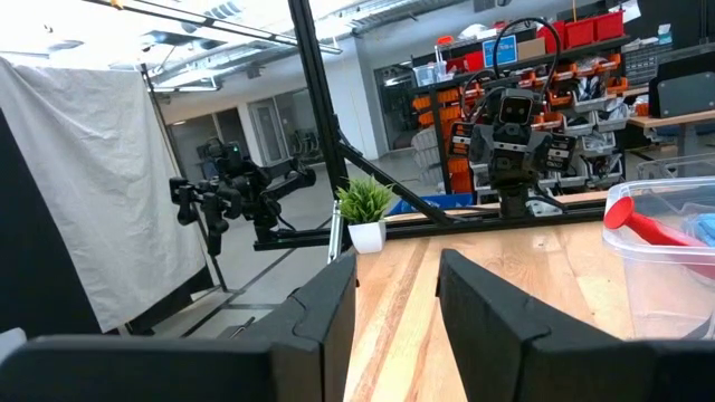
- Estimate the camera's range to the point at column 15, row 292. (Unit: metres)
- Approximately 1.60 m
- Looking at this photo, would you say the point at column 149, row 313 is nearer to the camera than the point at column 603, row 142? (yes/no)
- No
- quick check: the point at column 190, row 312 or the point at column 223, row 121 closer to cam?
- The point at column 190, row 312
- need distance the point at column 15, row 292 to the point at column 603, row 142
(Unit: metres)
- Approximately 3.01 m
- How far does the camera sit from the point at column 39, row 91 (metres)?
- Approximately 1.82 m
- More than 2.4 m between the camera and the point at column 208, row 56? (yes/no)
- Yes
